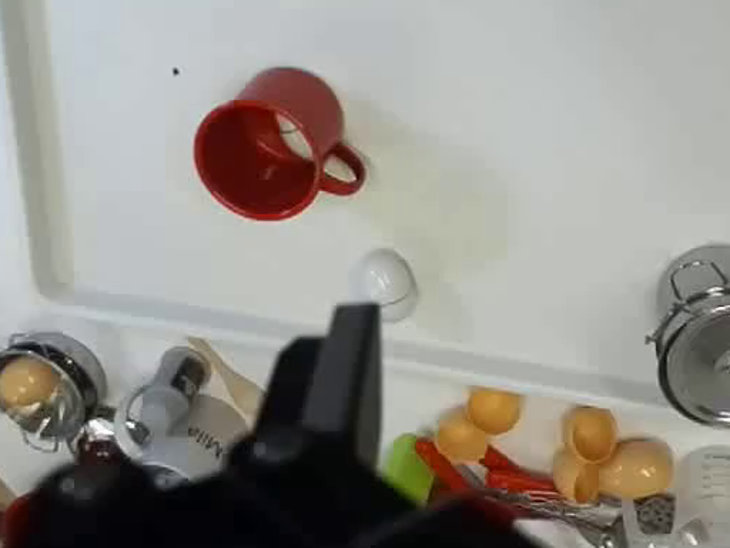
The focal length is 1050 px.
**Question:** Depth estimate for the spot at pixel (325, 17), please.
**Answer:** Roughly 73.0 cm from the viewpoint.

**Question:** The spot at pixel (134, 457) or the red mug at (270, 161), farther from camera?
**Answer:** The spot at pixel (134, 457) is the farther one.

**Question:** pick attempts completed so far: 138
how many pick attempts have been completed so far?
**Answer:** 138 pick attempts have been completed so far.

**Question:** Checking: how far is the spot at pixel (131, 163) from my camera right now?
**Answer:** It's about 84.1 cm away.

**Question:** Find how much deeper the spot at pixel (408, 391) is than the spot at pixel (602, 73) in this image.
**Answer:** The gap is 18.7 cm.

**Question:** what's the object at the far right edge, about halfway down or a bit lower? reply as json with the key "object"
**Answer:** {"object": "shiny metal container with a wire clasp"}

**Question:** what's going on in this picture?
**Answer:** a dark gripper reaches over a white surface with a red mug lying on its side and a small white rounded object, with various kitchen items like brown eggshell-like pieces and metal containers around the edges.

